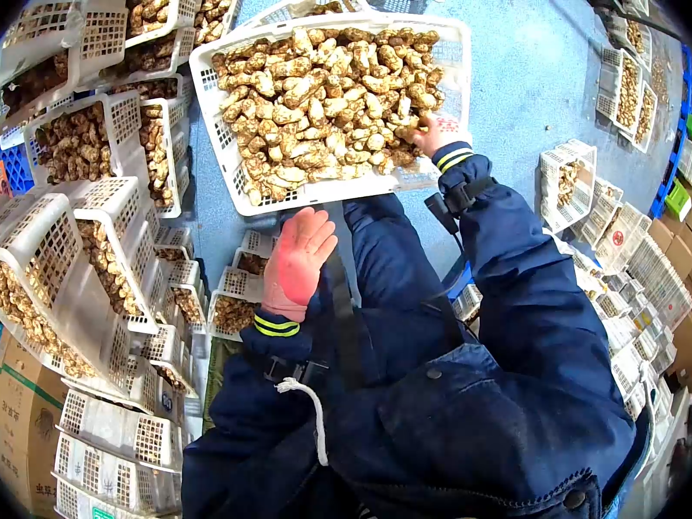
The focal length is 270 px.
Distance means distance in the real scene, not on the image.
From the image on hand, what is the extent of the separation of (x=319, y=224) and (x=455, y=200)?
20.5cm

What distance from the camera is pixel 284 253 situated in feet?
1.089

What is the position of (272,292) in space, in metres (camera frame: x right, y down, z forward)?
(-0.093, 0.042, 0.330)

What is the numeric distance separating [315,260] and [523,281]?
11.46 inches

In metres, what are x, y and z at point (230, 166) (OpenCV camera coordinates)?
(-0.215, -0.174, 0.442)

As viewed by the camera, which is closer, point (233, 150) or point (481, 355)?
point (481, 355)

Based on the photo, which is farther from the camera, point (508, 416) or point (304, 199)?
point (304, 199)

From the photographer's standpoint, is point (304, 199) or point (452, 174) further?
point (304, 199)

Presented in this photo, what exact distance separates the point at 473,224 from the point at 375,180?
0.249 m

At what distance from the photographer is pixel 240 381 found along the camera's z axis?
0.294m

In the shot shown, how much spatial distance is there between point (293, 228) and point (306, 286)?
0.279ft

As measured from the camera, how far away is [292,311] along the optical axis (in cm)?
34.3

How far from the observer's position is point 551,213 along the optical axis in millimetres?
1125

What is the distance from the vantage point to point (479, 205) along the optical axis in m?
0.322

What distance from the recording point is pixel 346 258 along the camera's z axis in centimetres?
72.9

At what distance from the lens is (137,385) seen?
0.485 meters

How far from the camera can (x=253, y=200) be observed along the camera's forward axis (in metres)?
0.504

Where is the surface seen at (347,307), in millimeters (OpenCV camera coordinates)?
(2, 79, 435)

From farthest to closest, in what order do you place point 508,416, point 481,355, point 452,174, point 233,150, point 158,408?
point 158,408
point 233,150
point 452,174
point 481,355
point 508,416

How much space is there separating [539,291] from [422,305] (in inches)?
9.46

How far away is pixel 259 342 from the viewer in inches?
12.19

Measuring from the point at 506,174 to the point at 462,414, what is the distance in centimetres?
125.3

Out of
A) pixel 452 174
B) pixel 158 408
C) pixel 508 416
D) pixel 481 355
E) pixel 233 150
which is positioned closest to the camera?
pixel 508 416
